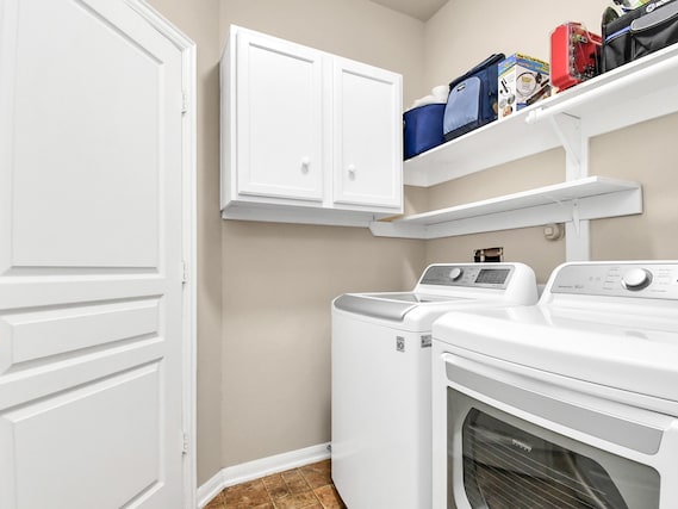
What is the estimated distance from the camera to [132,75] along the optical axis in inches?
51.7

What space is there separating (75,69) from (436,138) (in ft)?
5.39

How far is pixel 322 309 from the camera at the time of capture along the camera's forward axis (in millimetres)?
2110

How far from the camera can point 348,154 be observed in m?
1.83

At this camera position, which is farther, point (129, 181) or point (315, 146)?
point (315, 146)

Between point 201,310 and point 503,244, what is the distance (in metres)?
1.56

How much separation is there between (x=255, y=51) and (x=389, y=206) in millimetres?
971

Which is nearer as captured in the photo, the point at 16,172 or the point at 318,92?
the point at 16,172

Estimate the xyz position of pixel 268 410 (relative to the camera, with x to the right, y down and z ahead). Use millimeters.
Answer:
(-383, 849, 1954)

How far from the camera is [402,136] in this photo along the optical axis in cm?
201

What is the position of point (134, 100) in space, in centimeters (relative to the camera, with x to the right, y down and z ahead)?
(-76, -57, 132)

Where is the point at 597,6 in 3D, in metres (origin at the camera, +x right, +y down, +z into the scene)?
(1.06, -1.02, 1.50)

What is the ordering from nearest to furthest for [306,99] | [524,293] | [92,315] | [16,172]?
[16,172] < [92,315] < [524,293] < [306,99]

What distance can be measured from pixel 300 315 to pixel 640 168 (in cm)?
165

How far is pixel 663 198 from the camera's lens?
1.30 metres

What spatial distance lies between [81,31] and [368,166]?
1.25 m

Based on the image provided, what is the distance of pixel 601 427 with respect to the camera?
635mm

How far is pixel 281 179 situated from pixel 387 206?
1.95 ft

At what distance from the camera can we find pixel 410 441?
113 centimetres

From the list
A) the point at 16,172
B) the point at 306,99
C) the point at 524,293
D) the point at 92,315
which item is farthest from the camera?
the point at 306,99

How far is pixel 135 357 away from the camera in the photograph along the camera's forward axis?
1319 millimetres

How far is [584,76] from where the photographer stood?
1304 mm

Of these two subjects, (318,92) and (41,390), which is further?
(318,92)
